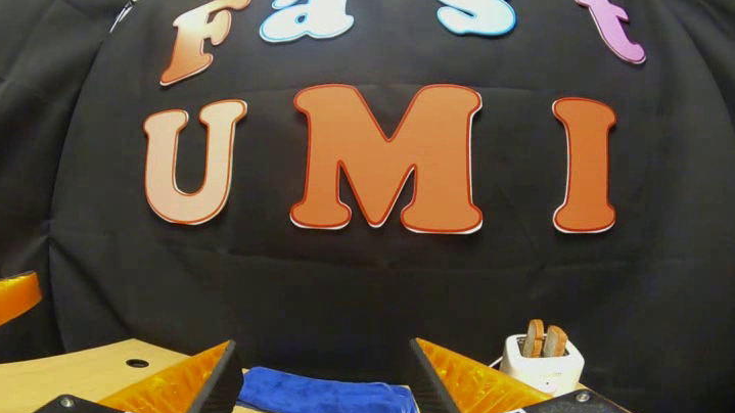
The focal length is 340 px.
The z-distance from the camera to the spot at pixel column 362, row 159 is fifty-five centimetres.
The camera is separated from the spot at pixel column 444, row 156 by fifty-three centimetres.
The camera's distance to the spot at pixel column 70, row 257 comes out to fifty-six centimetres.
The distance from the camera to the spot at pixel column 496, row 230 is fifty-one centimetres.
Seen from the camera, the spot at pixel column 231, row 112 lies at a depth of sixty centimetres.
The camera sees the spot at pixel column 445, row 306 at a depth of fifty-two centimetres.
